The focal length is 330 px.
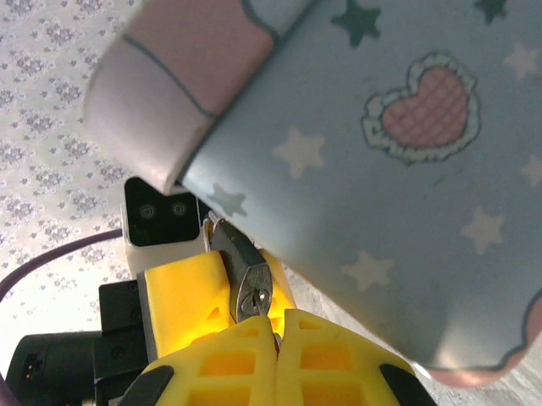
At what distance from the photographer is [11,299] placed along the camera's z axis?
696mm

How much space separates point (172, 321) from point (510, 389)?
158 millimetres

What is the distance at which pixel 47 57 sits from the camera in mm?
664

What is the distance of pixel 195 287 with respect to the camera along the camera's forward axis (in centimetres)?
11.4

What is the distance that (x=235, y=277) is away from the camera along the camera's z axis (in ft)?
0.36

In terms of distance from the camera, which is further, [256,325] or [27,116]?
[27,116]

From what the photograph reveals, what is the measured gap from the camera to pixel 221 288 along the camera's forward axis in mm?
111

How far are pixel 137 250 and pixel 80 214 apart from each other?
0.61 m

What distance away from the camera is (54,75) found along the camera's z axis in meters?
0.67

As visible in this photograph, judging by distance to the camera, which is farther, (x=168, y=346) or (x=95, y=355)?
(x=95, y=355)

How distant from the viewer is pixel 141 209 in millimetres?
189

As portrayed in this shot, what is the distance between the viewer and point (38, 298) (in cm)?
70.3

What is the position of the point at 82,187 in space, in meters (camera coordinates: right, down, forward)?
(-0.402, -0.034, 0.696)

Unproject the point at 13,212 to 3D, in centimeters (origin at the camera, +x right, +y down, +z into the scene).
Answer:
(-53.7, 1.9, 68.1)

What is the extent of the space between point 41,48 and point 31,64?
38 mm

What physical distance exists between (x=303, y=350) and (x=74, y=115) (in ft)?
2.53

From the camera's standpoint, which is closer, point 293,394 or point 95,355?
point 293,394

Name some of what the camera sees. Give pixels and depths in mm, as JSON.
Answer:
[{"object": "key", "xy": [260, 302], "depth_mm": 112}, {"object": "padlock", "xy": [243, 264], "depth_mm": 107}]
